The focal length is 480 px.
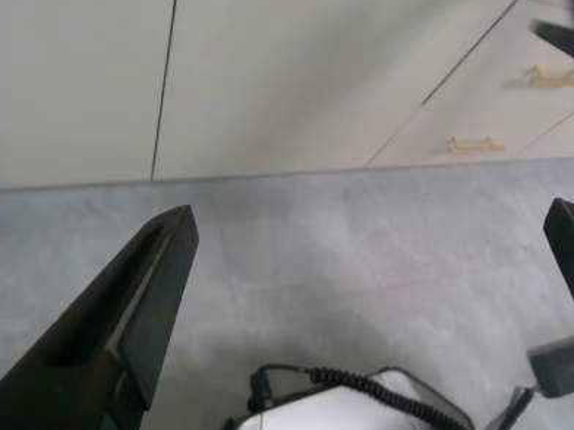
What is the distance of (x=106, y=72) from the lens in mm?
535

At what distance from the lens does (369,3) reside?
52.4 centimetres

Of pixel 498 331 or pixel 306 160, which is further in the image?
pixel 498 331

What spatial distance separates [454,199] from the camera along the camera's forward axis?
3.644 feet

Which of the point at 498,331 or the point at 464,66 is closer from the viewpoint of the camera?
the point at 464,66

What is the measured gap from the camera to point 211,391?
30.67 inches

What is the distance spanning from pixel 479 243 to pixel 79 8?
3.066 ft

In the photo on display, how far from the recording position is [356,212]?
100.8 cm

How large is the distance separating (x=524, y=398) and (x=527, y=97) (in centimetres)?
61.4

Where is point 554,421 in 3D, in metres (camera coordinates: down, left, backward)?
(0.446, -0.573, -0.923)

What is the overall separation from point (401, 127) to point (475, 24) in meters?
0.243

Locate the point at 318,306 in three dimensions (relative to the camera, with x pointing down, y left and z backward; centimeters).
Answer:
(17.6, -6.1, -89.2)

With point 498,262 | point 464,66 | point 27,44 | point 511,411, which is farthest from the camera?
point 498,262

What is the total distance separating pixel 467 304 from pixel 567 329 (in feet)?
0.948

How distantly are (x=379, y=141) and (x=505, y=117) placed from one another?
0.258 metres

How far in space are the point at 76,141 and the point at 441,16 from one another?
486 mm

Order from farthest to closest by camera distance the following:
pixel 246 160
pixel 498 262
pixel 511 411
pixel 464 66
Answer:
1. pixel 498 262
2. pixel 511 411
3. pixel 246 160
4. pixel 464 66

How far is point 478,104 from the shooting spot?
0.800 m

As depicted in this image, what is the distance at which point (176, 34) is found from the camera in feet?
1.661

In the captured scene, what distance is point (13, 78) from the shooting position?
514 mm

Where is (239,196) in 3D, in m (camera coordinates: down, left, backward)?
(-0.034, 0.090, -0.933)

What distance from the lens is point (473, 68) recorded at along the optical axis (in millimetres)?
689
